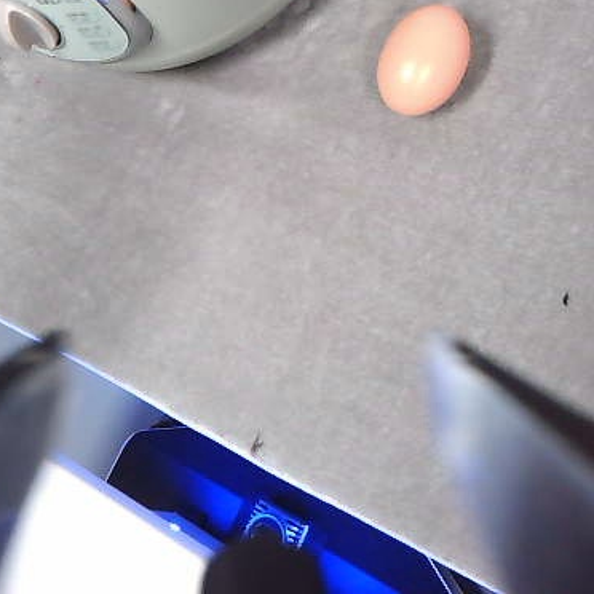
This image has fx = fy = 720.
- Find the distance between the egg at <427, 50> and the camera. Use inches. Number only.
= 14
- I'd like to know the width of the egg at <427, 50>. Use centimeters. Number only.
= 4
